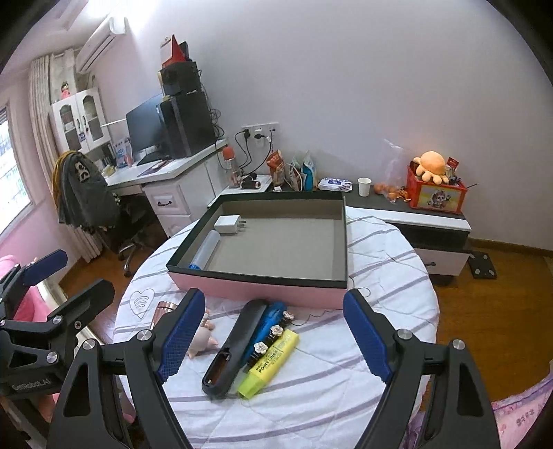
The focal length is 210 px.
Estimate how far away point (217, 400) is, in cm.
19.2
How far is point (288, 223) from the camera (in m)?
0.446
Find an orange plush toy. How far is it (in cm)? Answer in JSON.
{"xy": [431, 167], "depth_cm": 79.1}
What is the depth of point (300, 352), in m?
0.234
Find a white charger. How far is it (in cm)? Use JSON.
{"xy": [227, 223], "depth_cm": 44.2}
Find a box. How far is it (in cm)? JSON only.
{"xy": [289, 255], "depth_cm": 37.3}
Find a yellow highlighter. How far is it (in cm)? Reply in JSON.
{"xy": [269, 363], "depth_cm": 21.7}
